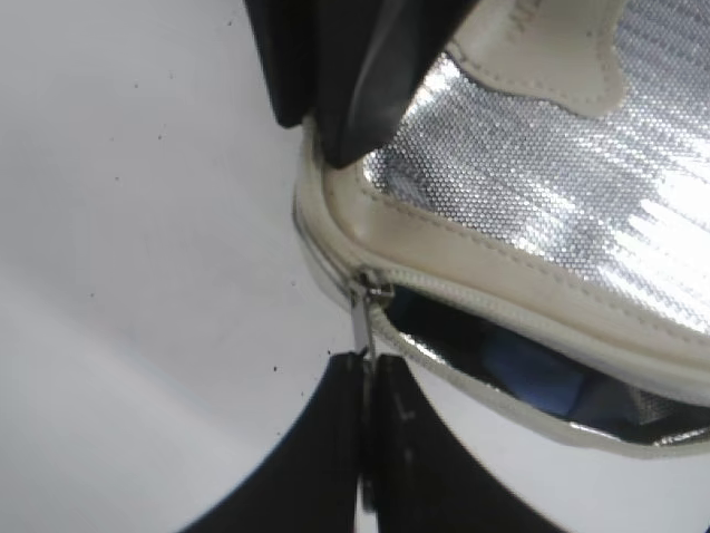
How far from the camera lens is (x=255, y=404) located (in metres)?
0.281

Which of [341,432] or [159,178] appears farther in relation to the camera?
[159,178]

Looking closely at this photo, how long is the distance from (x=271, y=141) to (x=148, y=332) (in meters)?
0.119

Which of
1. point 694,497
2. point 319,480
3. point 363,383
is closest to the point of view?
point 319,480

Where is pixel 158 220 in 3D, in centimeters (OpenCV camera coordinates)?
(-10.4, -2.5, 29.0)

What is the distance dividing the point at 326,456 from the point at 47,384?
0.269m

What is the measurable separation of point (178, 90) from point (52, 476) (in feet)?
0.700

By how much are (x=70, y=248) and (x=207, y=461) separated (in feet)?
0.439

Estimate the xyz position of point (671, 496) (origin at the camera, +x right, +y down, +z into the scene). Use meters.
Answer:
(0.144, 0.105, 0.254)

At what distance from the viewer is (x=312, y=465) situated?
0.256ft

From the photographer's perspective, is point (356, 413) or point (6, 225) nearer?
point (356, 413)

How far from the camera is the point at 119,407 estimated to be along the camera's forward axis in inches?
11.39

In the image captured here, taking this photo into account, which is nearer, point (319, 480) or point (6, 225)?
point (319, 480)

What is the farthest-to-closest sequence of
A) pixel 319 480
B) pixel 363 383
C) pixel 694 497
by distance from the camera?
pixel 694 497 > pixel 363 383 > pixel 319 480

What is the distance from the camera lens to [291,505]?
6.8 centimetres

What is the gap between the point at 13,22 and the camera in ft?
0.995

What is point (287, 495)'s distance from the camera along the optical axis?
0.230 ft

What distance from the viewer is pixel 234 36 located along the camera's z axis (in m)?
0.288

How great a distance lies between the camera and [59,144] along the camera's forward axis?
0.298 m

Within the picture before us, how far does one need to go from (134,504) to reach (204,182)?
0.170 meters

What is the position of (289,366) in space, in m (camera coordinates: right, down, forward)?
(-0.033, 0.051, 0.279)

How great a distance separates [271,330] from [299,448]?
20.2cm

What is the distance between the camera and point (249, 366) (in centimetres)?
28.2
